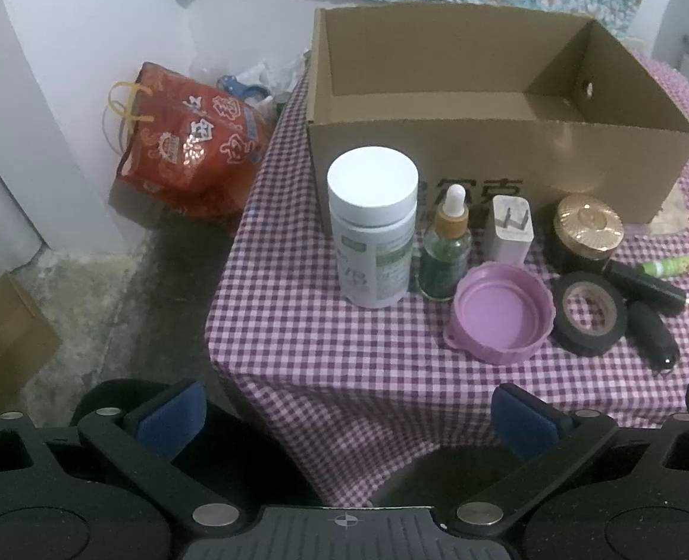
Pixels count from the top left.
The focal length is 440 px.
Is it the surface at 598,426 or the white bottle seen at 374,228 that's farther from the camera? the white bottle seen at 374,228
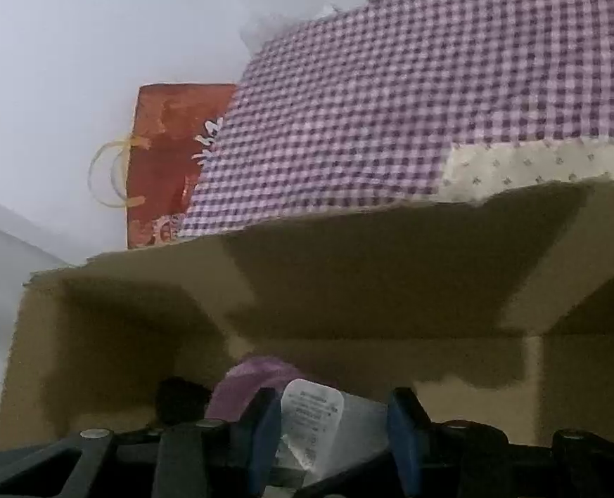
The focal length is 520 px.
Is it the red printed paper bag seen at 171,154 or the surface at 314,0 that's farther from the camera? the surface at 314,0
